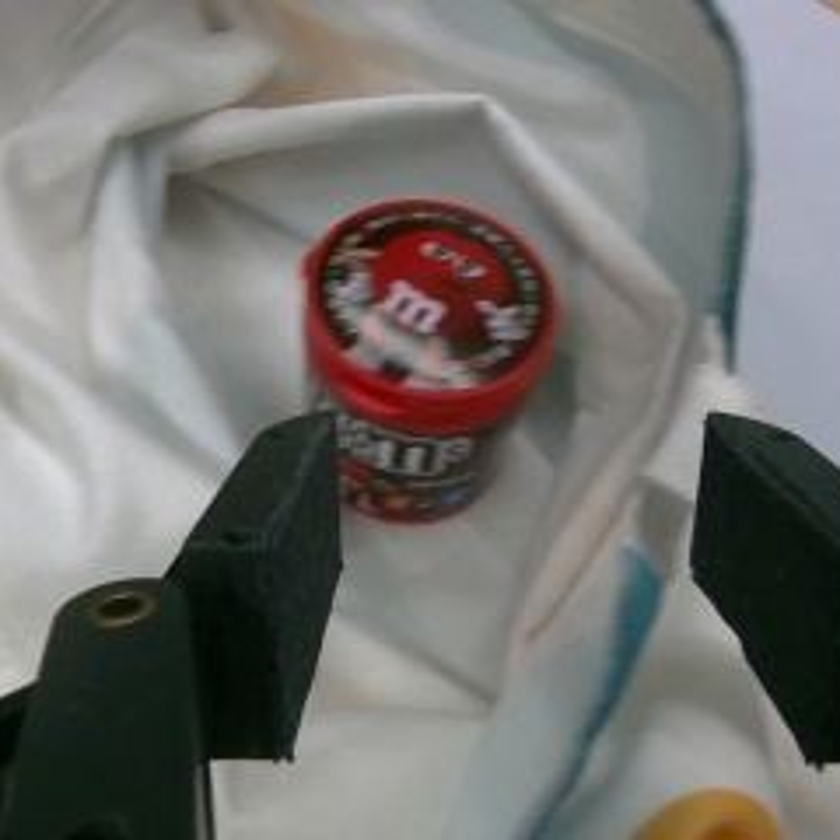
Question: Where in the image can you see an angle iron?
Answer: not in frame

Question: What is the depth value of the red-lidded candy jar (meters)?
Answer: approx. 0.177 m

